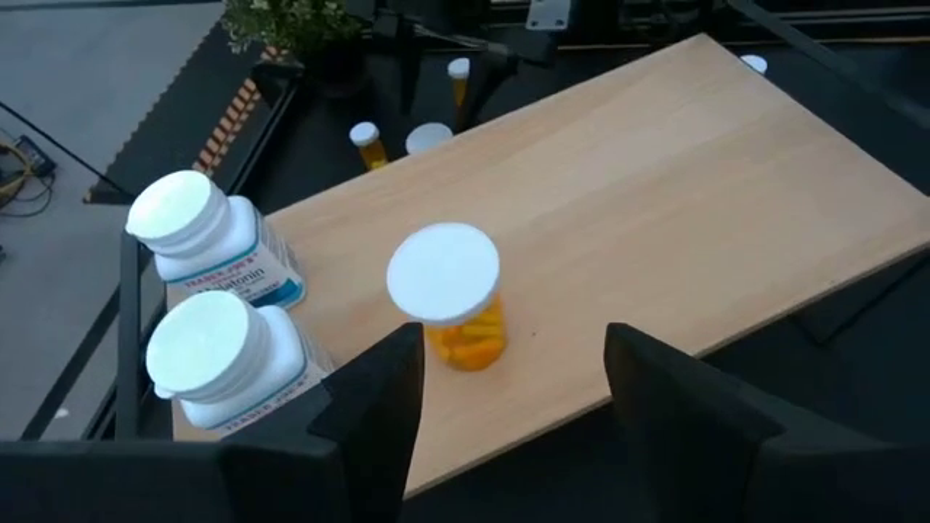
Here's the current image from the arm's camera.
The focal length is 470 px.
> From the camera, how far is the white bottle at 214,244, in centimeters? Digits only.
21.3
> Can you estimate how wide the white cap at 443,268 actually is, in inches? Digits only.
1.7
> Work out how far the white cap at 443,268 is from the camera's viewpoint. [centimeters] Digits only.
18.3
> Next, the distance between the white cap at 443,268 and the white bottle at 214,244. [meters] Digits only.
0.110
